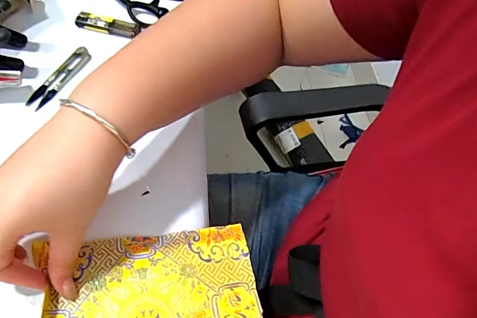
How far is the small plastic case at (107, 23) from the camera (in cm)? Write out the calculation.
Endpoints: (75, 18), (140, 32)
Actual span ≈ 8.5 cm
Span in pixels = sqrt((140 - 75)^2 + (32 - 18)^2) = 66 px
Focal length ≈ 360 px
Distance from the camera = focal length * actual span / span in pixels = 360 * 8.5 / 66 = 46.4 cm
